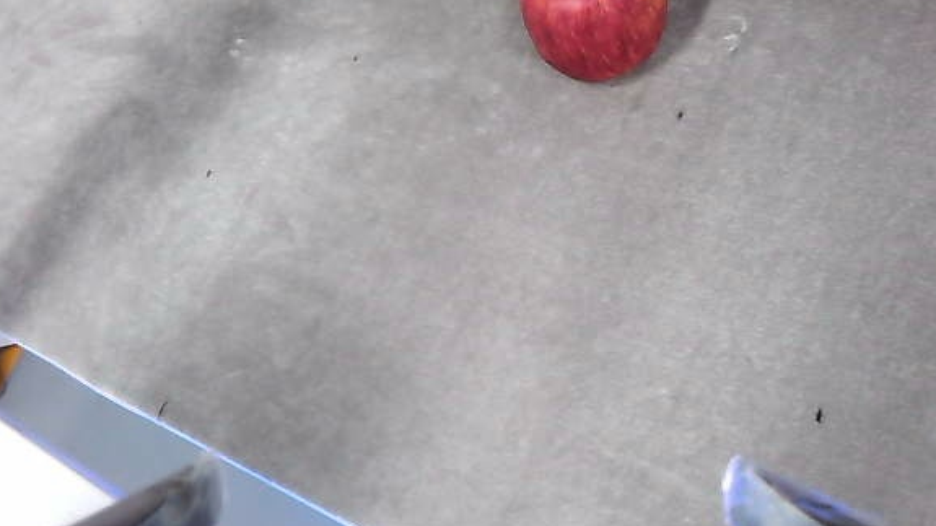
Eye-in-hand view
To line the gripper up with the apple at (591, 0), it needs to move 0.052 meters to the right.
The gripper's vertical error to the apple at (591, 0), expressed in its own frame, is 0.094 meters up.
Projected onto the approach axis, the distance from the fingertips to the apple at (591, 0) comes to 0.259 meters.
